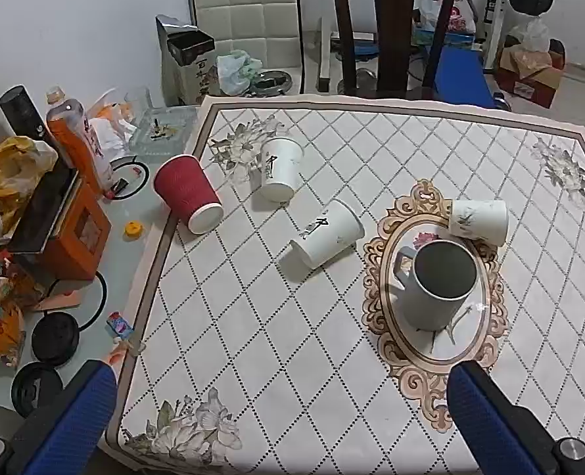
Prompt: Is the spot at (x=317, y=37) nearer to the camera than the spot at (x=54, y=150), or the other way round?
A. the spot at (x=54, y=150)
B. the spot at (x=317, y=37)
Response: A

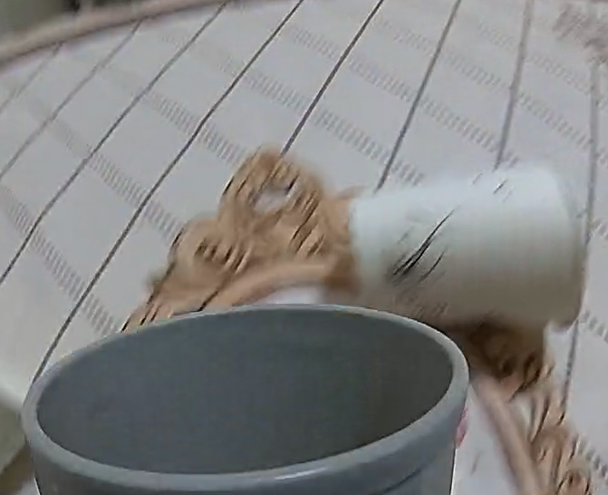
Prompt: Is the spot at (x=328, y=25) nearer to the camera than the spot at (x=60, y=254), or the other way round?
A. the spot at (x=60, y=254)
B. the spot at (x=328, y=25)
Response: A

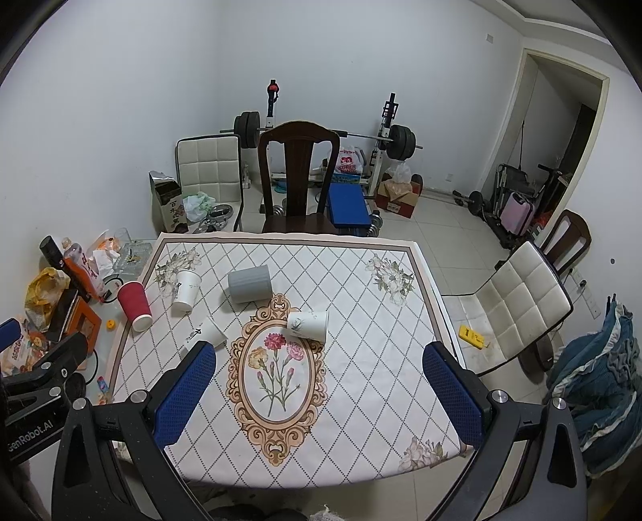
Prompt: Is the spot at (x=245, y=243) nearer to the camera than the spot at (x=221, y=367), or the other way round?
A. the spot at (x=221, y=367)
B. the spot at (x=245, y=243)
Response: A

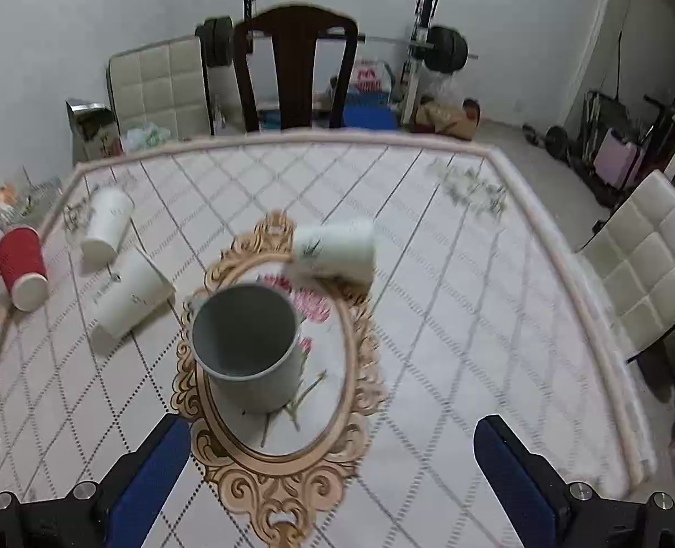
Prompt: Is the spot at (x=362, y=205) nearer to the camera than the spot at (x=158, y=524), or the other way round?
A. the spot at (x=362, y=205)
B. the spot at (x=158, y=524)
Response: B

